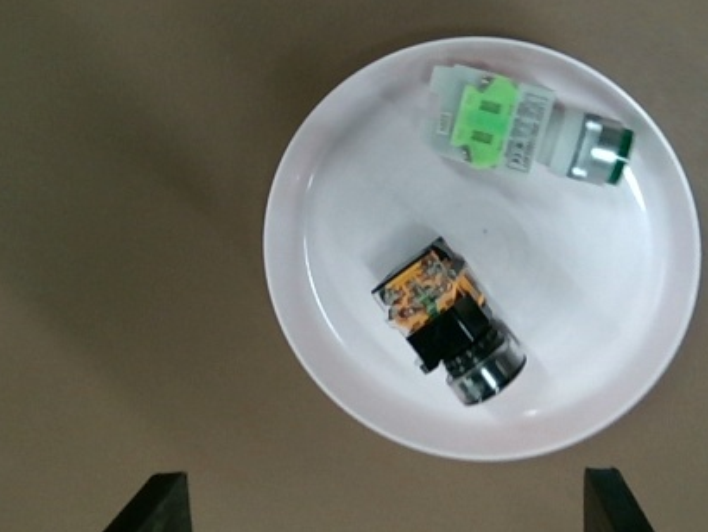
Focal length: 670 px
| true width of the plate | 0.185 metres |
| the plate depth (from camera) | 0.293 metres |
